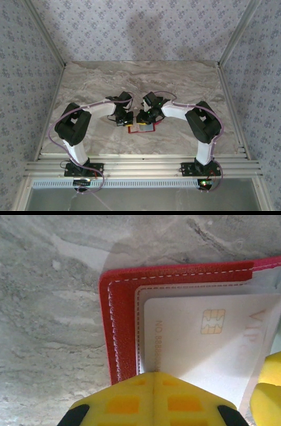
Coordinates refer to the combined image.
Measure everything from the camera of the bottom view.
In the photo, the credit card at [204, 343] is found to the right of the gripper.
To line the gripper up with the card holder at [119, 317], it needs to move 1.3 cm left.
